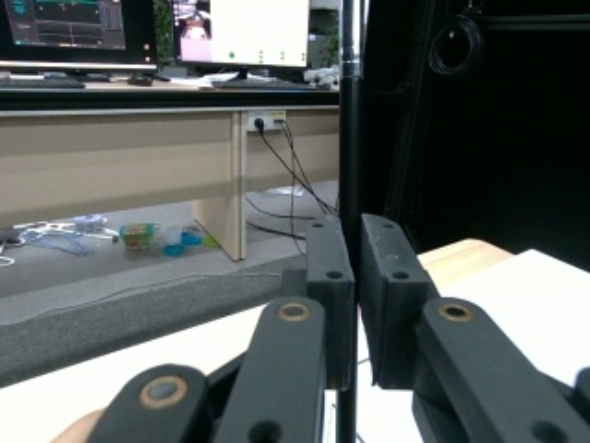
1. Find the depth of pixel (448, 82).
It's 127.5 centimeters away.
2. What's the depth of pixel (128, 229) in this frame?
195.4 centimeters from the camera.
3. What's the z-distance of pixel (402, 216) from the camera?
I'd estimate 146.6 centimeters.
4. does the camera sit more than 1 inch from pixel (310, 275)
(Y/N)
Y
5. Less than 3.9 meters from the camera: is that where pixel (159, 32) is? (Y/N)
Y
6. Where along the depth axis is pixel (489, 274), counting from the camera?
The camera is 50.7 centimeters from pixel (489, 274).
